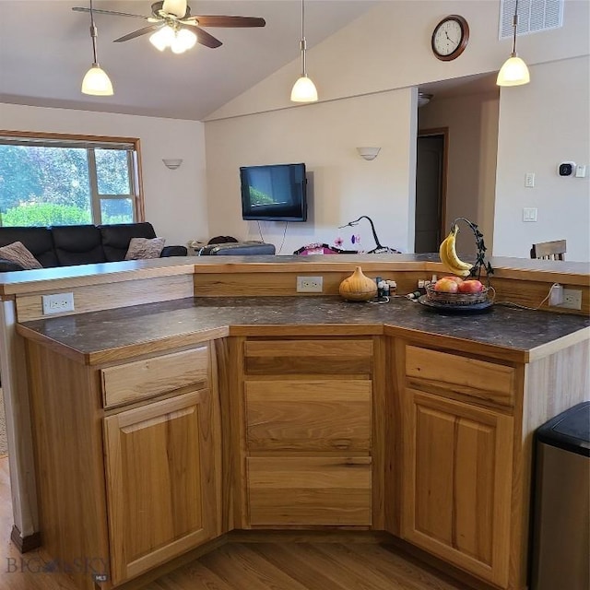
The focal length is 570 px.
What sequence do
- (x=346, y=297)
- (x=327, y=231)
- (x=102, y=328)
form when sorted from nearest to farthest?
(x=102, y=328), (x=346, y=297), (x=327, y=231)

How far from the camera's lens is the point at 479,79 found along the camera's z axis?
5.13m

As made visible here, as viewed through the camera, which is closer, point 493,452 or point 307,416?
point 493,452

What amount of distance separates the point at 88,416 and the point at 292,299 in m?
1.03

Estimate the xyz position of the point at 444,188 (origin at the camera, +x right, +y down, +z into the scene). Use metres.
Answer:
(1.73, -1.23, 6.54)

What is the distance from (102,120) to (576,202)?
5.36 m

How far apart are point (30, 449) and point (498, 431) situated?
1625mm

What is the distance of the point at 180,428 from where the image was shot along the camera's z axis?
188 cm

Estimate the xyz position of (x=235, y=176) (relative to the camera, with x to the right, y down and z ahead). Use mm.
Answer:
(-791, -1575, 7520)

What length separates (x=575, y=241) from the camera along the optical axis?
4465mm

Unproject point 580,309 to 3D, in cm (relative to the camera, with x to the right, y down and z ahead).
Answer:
(102, 5, 201)

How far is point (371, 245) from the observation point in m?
6.00

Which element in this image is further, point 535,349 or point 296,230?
point 296,230

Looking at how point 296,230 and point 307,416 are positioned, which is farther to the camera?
point 296,230

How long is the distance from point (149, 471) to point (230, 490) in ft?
1.26

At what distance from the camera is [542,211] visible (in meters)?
4.63

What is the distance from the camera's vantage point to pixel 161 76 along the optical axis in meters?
6.21

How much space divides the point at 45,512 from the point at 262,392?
918mm

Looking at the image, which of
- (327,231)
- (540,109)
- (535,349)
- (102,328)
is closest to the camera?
(535,349)

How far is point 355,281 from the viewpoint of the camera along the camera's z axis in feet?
7.61

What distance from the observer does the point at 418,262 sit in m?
2.48

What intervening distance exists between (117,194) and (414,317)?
601 centimetres

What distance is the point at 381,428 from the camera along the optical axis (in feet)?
6.61
